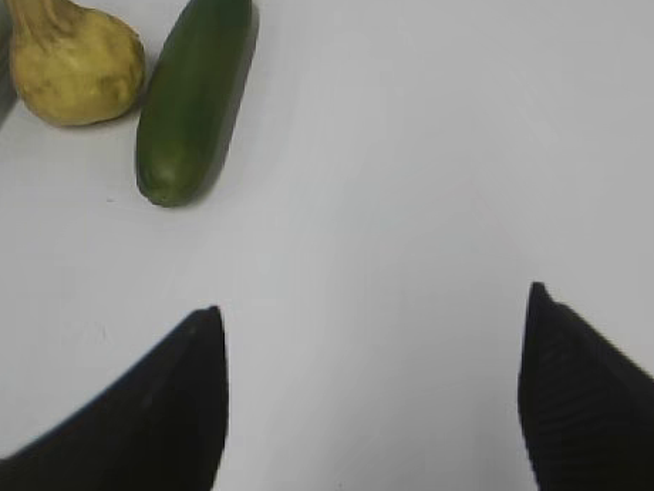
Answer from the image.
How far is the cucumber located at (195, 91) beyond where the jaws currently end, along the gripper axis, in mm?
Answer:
About 292 mm, forward only.
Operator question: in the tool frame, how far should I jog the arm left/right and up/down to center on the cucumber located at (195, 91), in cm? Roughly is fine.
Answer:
The gripper should go 10 cm left and 3 cm down.
